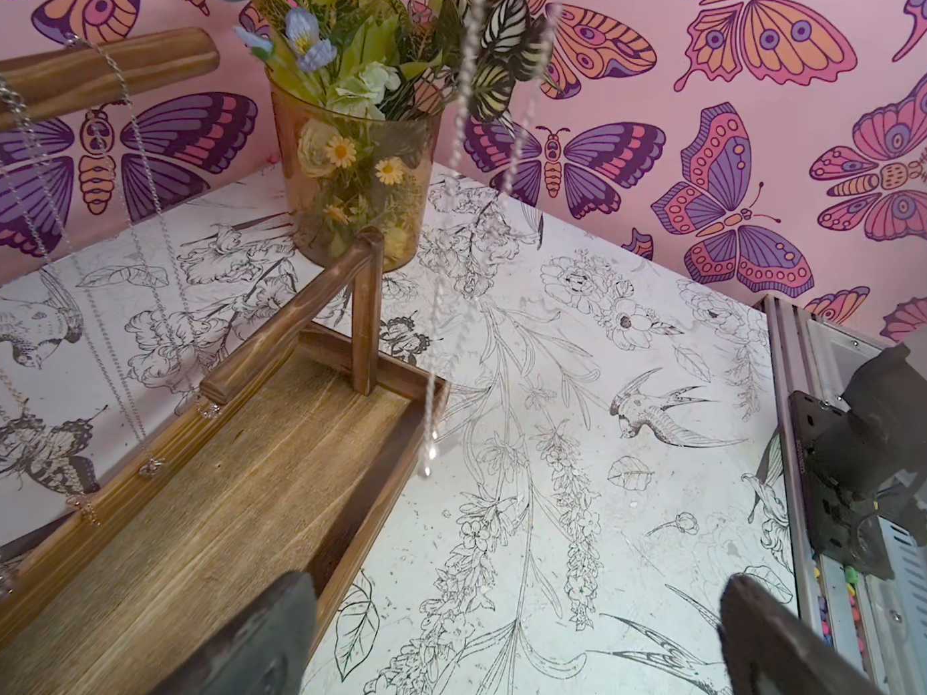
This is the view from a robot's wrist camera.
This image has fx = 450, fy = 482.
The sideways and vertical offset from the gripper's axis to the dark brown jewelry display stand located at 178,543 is 21.7 centimeters left and 14.6 centimeters down.
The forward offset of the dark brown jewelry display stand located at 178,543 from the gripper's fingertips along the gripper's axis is 13.9 centimeters.
